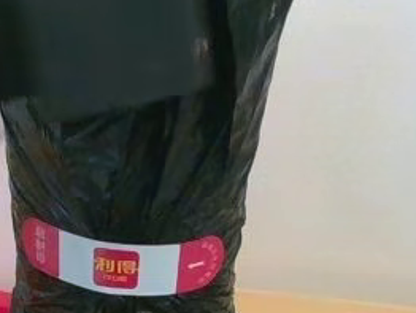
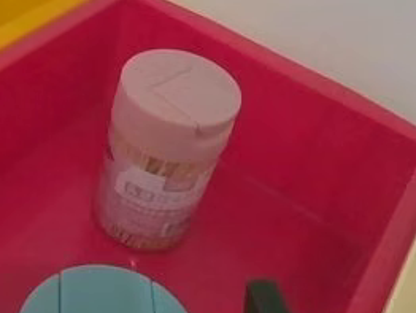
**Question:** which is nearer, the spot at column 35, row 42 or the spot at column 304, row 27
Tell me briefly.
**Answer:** the spot at column 35, row 42

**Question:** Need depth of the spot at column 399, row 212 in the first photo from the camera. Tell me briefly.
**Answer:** Estimated at 0.426 m.

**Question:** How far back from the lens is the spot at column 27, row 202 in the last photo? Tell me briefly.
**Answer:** I'd say 0.282 m.

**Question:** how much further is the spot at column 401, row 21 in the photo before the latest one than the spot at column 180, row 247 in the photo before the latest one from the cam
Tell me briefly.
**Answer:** Close to 0.272 m.

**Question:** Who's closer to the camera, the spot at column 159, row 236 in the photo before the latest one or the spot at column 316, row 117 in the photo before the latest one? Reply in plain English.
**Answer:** The spot at column 159, row 236 in the photo before the latest one, by the look of it.

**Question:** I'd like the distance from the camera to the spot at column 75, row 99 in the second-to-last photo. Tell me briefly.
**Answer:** Depth: 0.075 m.

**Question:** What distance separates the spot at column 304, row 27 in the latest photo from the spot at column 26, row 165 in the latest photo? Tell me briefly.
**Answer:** Close to 0.196 m.

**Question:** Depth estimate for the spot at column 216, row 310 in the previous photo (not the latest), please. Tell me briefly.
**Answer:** Its depth is about 0.120 m.

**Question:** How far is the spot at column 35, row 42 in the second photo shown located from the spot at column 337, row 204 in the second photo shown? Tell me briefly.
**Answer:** Best guess: 0.164 m.

